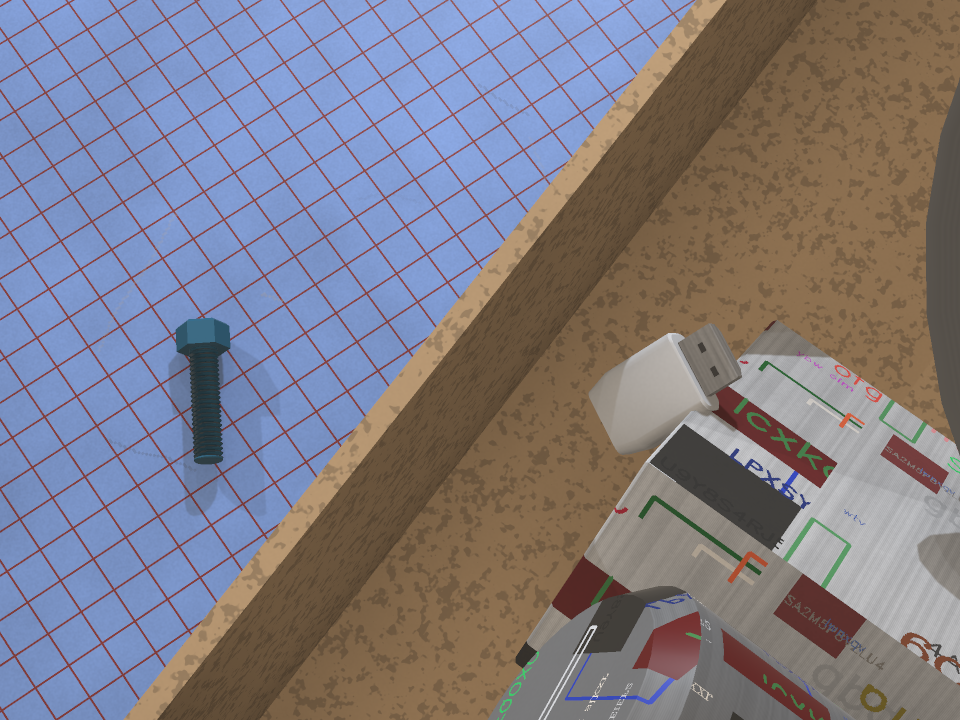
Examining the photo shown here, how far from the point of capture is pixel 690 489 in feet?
1.46

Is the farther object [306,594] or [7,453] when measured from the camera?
[7,453]

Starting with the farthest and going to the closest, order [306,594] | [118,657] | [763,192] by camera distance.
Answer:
[763,192], [118,657], [306,594]

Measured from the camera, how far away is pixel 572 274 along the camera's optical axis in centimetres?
52.7

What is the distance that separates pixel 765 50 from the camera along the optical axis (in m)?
0.58

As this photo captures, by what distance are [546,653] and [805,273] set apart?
7.86 inches

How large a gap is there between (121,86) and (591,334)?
0.15 meters

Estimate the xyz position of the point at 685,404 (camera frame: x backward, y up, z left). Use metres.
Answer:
(-0.472, -0.010, -0.046)

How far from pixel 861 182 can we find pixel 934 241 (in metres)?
0.14

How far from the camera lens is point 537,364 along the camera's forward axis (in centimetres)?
56.8

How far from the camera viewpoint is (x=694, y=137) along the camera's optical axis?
1.846 ft

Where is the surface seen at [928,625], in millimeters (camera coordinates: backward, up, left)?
(-445, -56, -95)

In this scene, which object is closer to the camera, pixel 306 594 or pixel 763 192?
pixel 306 594

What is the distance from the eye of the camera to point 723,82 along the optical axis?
0.55 meters

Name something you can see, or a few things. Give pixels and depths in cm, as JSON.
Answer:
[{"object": "bolt", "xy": [204, 382], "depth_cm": 55.7}]

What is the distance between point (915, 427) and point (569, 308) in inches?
3.87

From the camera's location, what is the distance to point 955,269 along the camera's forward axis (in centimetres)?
45.8

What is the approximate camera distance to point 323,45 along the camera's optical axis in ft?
1.96
